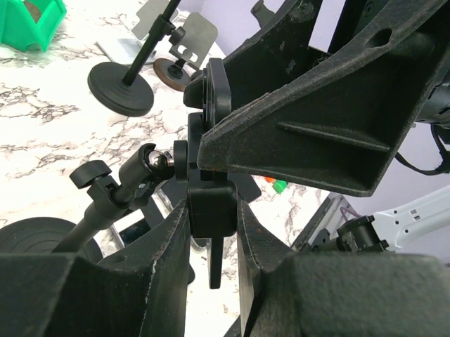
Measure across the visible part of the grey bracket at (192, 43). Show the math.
True size: about 8.9 cm
Endpoints: (184, 59), (206, 20)
Size in pixels = sqrt((206 - 184)^2 + (59 - 20)^2) = 45 px
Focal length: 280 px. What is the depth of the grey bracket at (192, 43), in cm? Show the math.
Distance = focal length * true size / size in pixels = 280 * 8.9 / 45 = 55.4 cm
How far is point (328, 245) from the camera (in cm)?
55.5
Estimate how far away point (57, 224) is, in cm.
28.5
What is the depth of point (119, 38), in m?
0.55
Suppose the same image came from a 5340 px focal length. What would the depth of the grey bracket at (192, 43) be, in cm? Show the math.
Distance = focal length * true size / size in pixels = 5340 * 8.9 / 45 = 1056.1 cm
